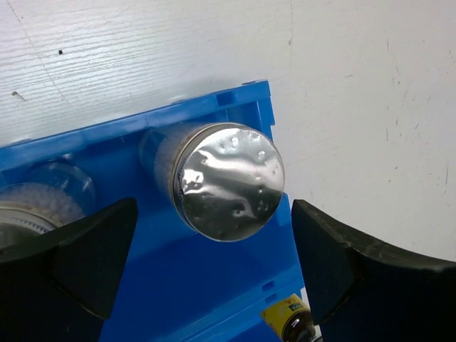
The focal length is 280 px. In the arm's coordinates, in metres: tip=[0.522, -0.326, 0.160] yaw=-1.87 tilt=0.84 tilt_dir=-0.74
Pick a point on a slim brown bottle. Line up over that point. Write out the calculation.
Slim brown bottle: pixel (288, 317)
Where the gripper would land: (212, 205)
Error right in the image ≈ 0.096 m
Error up in the image ≈ -0.128 m
Image right, in the arm's axes = (cos(yaw), sin(yaw)) = (cos(-1.87), sin(-1.87)) = (-0.295, -0.956)
Image up, in the arm's axes = (-sin(yaw), cos(yaw)) = (0.956, -0.295)
Move = error right × image right + error up × image up = 0.096 × (-0.295, -0.956) + (-0.128) × (0.956, -0.295) = (-0.151, -0.054) m
Target = tip + move = (0.522, -0.326) + (-0.151, -0.054) = (0.371, -0.380) m
Distance to move = √((-0.151)² + (-0.054)²) = 0.160 m
Lined up already (within 0.02 m)? 0.160 ≥ 0.02, so no
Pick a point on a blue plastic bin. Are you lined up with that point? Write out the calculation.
Blue plastic bin: pixel (192, 288)
Where the gripper would land: (212, 205)
Error right in the image ≈ 0.010 m, after correcting for the viewing angle (in raw pixels, the point is left of the landing spot)
Error up in the image ≈ -0.086 m
Image right, in the arm's axes = (cos(yaw), sin(yaw)) = (cos(-1.87), sin(-1.87)) = (-0.295, -0.956)
Image up, in the arm's axes = (-sin(yaw), cos(yaw)) = (0.956, -0.295)
Move = error right × image right + error up × image up = 0.010 × (-0.295, -0.956) + (-0.086) × (0.956, -0.295) = (-0.085, 0.016) m
Target = tip + move = (0.522, -0.326) + (-0.085, 0.016) = (0.437, -0.310) m
Distance to move = √((-0.085)² + 0.016²) = 0.086 m
Lined up (within 0.02 m)? 0.086 ≥ 0.02, so no
